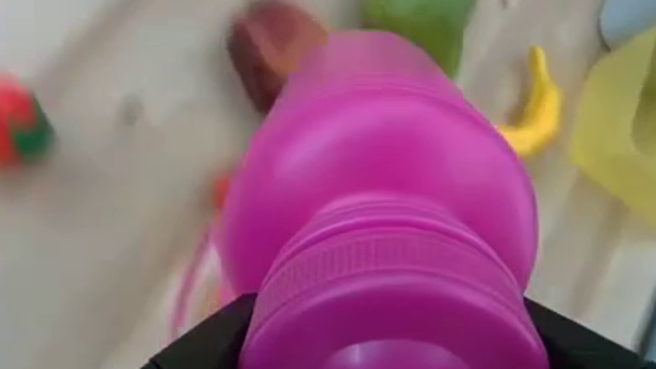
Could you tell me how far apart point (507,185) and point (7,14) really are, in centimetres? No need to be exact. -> 30
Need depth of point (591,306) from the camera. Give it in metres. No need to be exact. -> 0.46
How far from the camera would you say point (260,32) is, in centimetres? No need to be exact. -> 31
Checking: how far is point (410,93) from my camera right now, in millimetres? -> 110
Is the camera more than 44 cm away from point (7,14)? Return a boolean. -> false
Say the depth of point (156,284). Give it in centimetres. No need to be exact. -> 31
